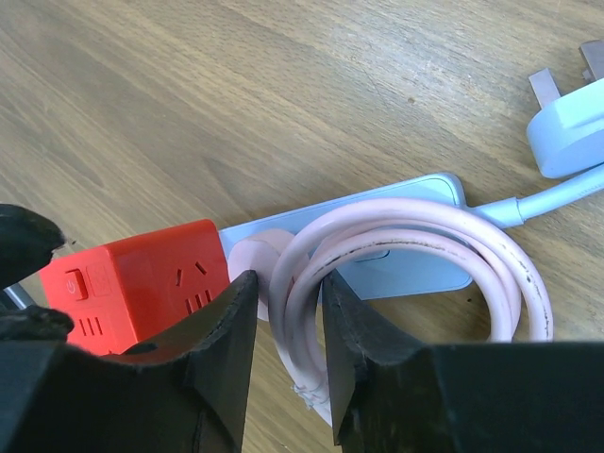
- From where this photo was taken, how far away is the spot at pixel 253,251 in cm?
- About 15.3 cm
- Report the depth value at the spot at pixel 356,335. Measure in cm.
- About 8.2 cm
- The spot at pixel 422,290 closer than the spot at pixel 60,319? Answer yes or no.
- No
- Tell me the distance from the viewpoint to the spot at pixel 510,177. Measure in cm.
- About 14.7 cm
- What distance separates the spot at pixel 149,356 from the camera in cm?
- About 6.8 cm
- Can you measure the spot at pixel 60,319 to the spot at pixel 149,356 in cm?
- About 1.6 cm
